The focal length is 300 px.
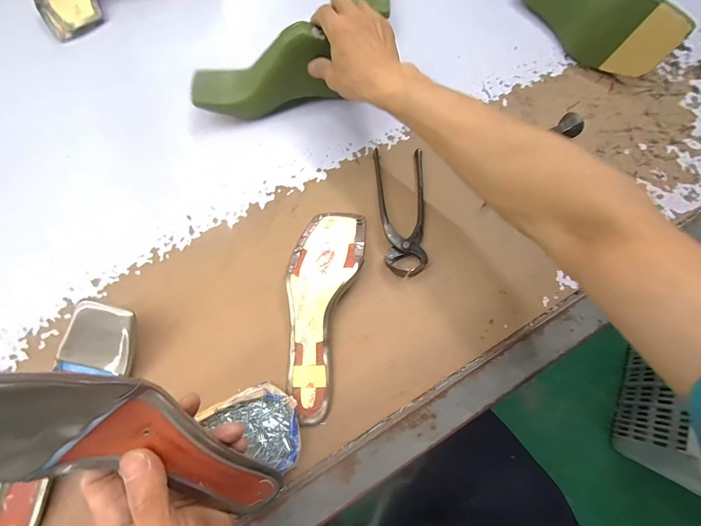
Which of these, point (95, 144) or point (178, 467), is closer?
point (178, 467)

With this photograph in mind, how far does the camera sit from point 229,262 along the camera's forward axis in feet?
1.202

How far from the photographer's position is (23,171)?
0.440 meters

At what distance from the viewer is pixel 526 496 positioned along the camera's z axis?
44.9 cm

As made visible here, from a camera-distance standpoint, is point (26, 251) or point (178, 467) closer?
point (178, 467)

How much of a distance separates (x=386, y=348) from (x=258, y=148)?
0.312m

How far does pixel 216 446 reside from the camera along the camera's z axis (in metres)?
0.226

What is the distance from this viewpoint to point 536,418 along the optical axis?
958 mm

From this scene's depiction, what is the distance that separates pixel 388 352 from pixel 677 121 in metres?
0.475

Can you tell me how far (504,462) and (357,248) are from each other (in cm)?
43.0

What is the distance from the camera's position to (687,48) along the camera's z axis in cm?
43.7

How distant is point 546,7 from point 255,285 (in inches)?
22.62

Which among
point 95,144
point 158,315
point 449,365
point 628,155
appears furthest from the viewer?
point 95,144

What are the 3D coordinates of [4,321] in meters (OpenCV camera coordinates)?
(-0.406, 0.069, 0.354)

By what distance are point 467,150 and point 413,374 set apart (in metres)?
0.223

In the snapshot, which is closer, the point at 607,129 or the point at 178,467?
the point at 178,467

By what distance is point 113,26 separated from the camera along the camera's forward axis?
51.3 cm

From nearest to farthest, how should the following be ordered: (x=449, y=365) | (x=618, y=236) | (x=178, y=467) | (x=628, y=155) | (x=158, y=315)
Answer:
(x=618, y=236) → (x=178, y=467) → (x=449, y=365) → (x=158, y=315) → (x=628, y=155)

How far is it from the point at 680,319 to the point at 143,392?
32.3cm

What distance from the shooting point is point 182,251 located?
1.221 ft

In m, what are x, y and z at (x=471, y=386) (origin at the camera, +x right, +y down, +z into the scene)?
(0.121, 0.123, 0.302)

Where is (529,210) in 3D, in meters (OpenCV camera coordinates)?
(0.142, -0.041, 0.240)

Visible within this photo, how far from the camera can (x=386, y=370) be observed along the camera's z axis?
1.037ft
